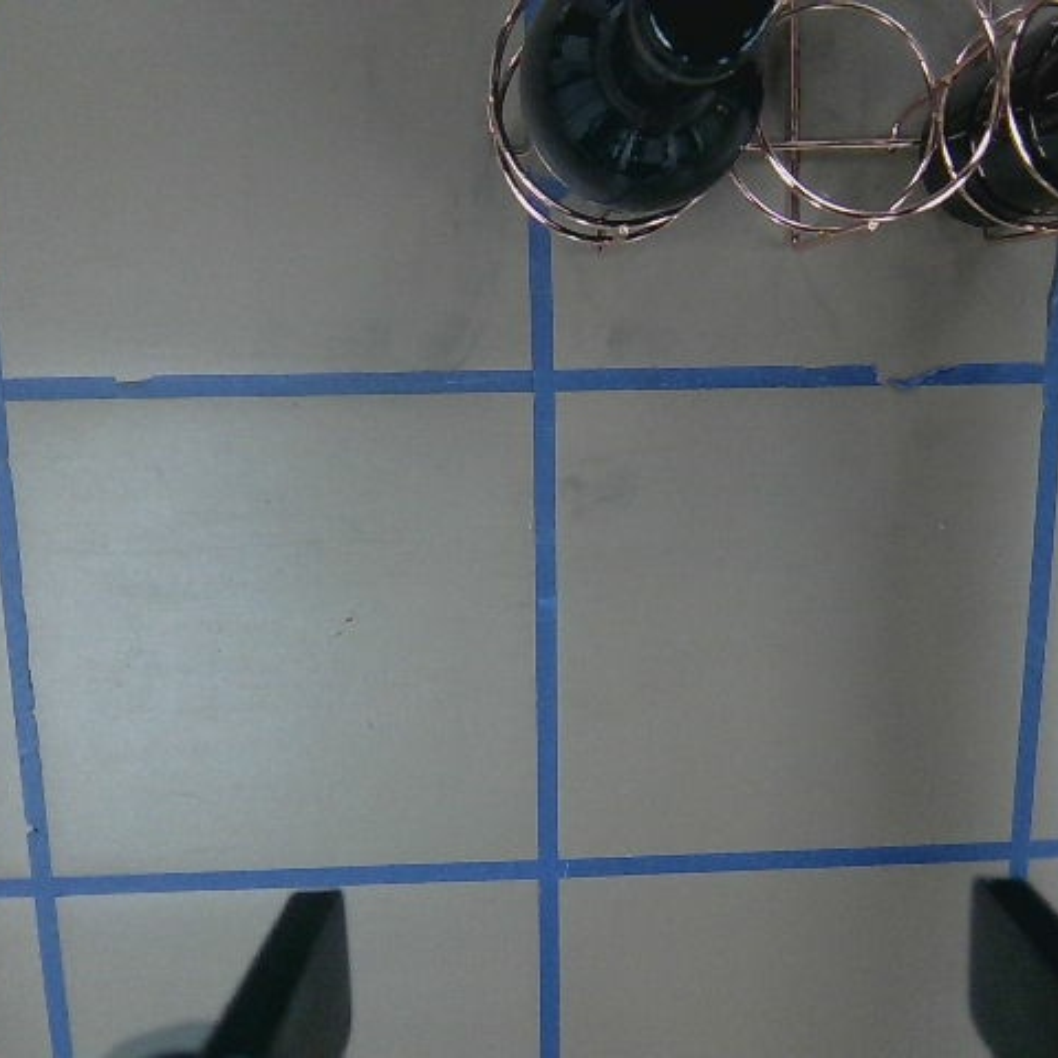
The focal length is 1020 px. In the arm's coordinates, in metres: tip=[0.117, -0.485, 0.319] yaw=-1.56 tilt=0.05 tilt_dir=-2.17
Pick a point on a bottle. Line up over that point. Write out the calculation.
Bottle: pixel (666, 122)
Spot straight below the gripper: (575, 571)
Offset right in the image ≈ 0.020 m
Offset up in the image ≈ 0.152 m
Image right, in the arm's axes = (cos(yaw), sin(yaw)) = (cos(-1.56), sin(-1.56)) = (0.011, -1.000)
Image up, in the arm's axes = (-sin(yaw), cos(yaw)) = (1.000, 0.011)
Move = offset right × image right + offset up × image up = 0.020 × (0.011, -1.000) + 0.152 × (1.000, 0.011) = (0.152, -0.018) m
Target = tip + move = (0.117, -0.485) + (0.152, -0.018) = (0.269, -0.503) m
Length of the move = √(0.152² + (-0.018)²) = 0.153 m
Lined up before moving (within 0.02 m)? 0.153 ≥ 0.02, so no
